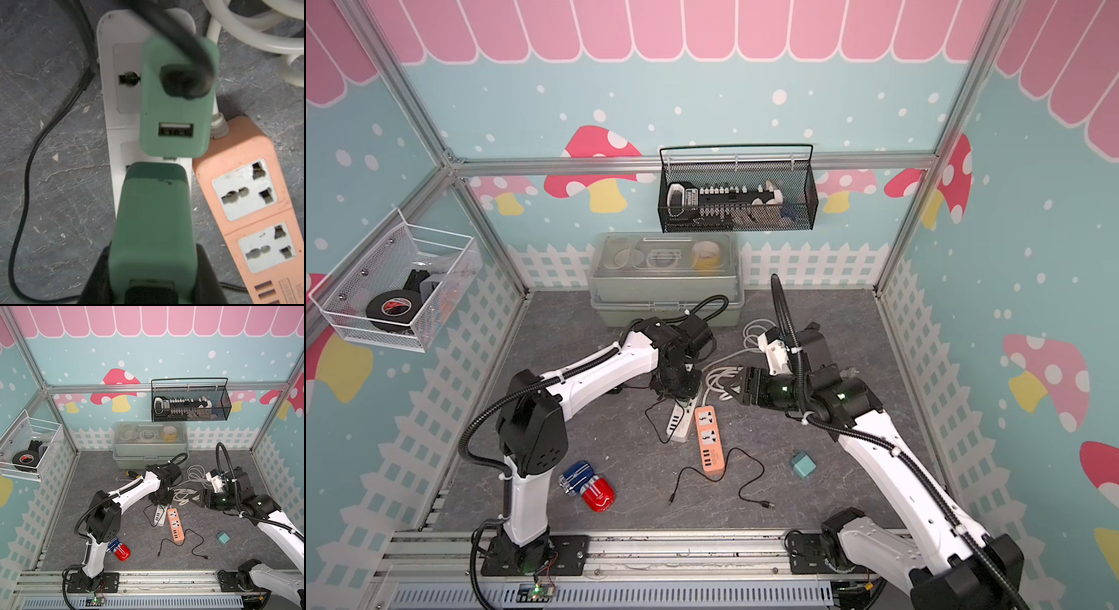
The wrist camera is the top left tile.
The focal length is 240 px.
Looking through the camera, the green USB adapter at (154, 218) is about 94 millimeters away.
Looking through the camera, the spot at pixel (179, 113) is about 82 millimeters away.
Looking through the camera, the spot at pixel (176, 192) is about 104 millimeters away.
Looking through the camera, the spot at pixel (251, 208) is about 157 millimeters away.
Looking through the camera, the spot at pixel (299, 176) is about 184 millimeters away.
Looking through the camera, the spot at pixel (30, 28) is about 137 millimeters away.
